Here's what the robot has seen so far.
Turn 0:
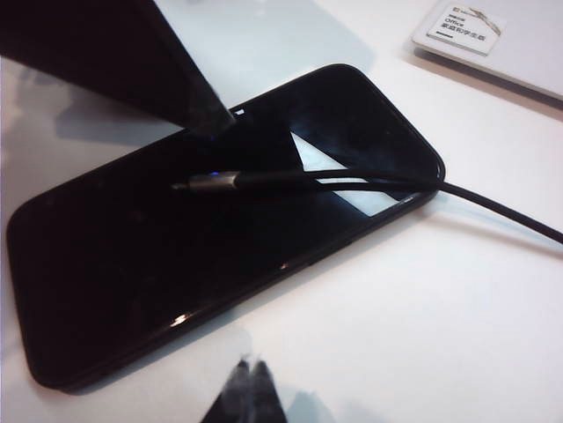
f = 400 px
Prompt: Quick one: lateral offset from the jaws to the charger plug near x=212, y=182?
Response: left 0.8 in

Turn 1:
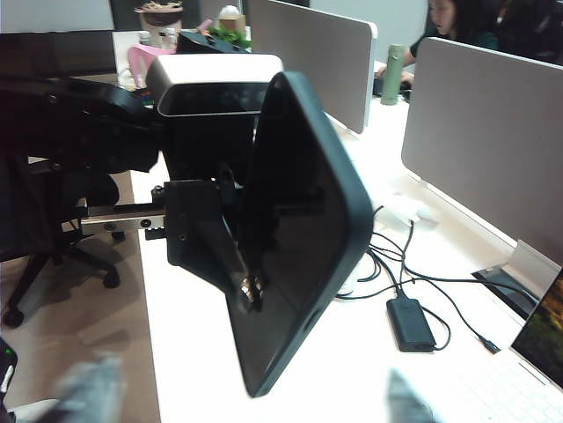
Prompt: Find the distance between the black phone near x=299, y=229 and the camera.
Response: 5.9 in

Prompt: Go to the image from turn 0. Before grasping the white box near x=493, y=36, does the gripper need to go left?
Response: no

